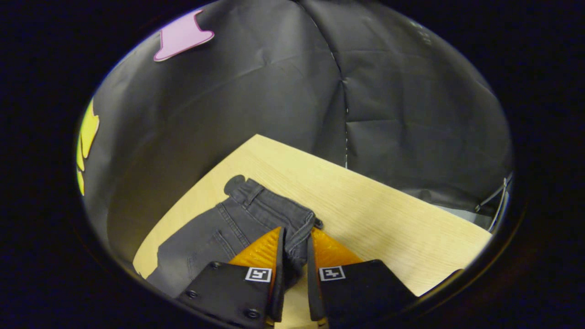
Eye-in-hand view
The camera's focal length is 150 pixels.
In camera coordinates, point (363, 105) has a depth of 48.2 centimeters.
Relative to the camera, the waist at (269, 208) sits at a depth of 17.8 centimeters.
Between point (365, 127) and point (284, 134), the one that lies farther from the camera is point (365, 127).
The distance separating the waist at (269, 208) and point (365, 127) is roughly 56.7 centimeters.
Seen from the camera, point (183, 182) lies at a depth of 31.9 centimeters.
